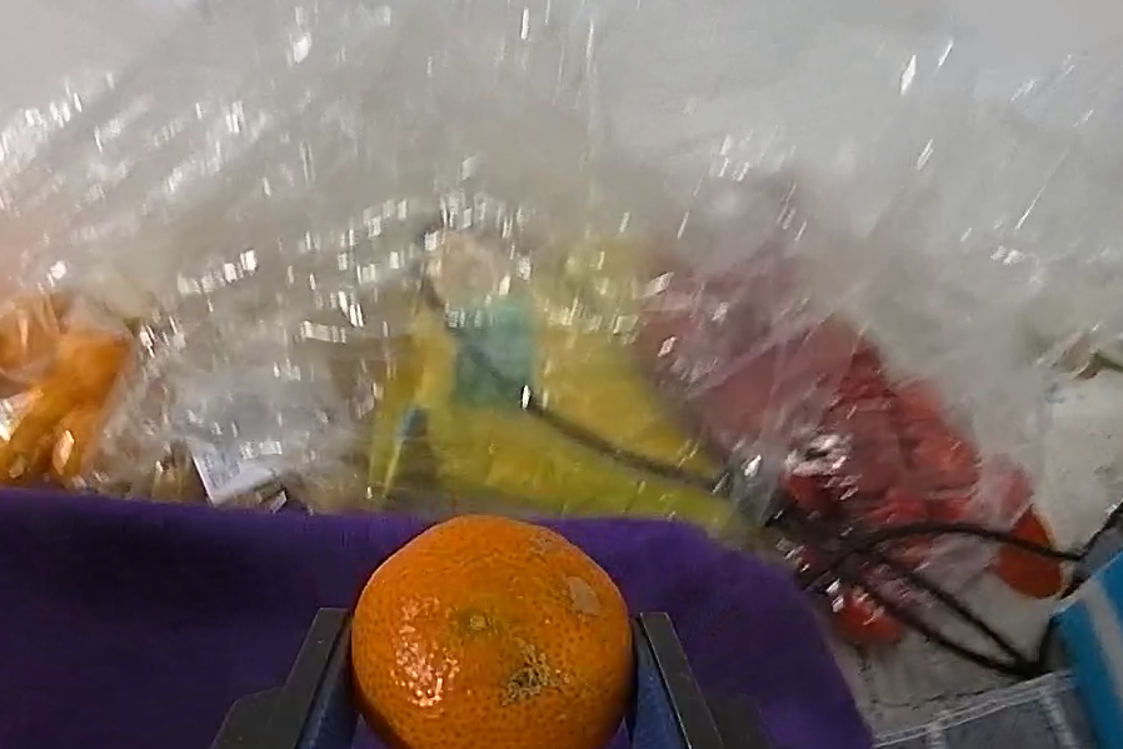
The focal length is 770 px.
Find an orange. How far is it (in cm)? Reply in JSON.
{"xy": [488, 632], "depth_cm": 10.0}
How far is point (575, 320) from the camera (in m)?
0.22
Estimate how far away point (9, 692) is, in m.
0.20
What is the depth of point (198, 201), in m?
0.25
